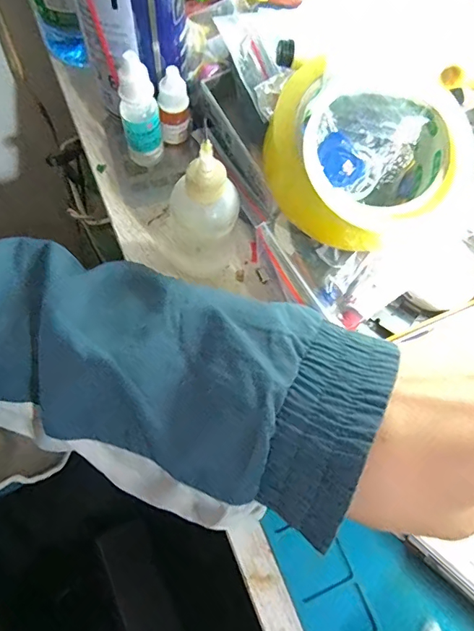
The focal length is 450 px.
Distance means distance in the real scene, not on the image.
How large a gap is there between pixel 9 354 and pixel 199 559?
0.305 meters

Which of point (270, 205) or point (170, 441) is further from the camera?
point (270, 205)

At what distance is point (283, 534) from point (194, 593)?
0.238m

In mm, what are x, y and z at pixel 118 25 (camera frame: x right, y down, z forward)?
(-65, -159, 237)

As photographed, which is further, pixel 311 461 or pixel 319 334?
pixel 319 334

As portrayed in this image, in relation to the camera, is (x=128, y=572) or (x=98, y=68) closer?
(x=98, y=68)

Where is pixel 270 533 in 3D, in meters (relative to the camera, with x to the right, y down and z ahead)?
(0.017, 0.108, 0.234)

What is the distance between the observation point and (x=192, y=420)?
173mm

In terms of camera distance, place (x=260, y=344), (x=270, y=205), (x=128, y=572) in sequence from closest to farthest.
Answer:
(x=260, y=344) → (x=270, y=205) → (x=128, y=572)

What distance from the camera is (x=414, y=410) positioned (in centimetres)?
17.4

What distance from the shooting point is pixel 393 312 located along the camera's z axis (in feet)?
0.901

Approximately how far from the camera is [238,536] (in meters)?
0.231

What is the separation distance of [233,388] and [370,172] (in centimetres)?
14.7

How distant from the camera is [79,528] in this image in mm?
419

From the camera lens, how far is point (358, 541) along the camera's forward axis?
0.235m

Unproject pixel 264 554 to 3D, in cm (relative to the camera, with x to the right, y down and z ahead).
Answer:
(1.3, 11.8, 23.2)

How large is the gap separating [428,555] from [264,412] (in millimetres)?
131

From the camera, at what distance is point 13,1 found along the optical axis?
37.5cm

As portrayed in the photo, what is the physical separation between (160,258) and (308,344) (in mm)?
135

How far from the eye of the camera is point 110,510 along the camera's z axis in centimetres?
43.1

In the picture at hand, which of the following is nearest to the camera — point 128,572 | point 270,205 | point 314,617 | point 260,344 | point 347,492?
point 347,492

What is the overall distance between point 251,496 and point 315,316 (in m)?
0.079

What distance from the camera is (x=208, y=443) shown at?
0.170 meters
